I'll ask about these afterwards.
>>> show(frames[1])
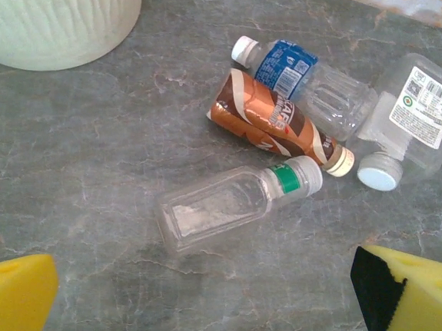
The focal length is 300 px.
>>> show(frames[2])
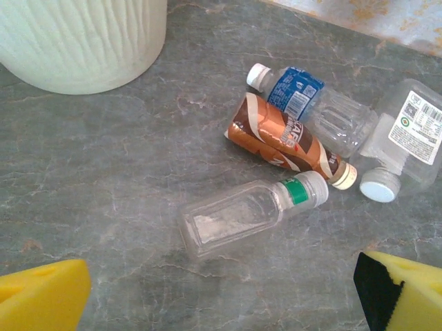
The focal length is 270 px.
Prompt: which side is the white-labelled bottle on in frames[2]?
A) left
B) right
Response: B)

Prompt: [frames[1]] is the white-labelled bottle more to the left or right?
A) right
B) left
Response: A)

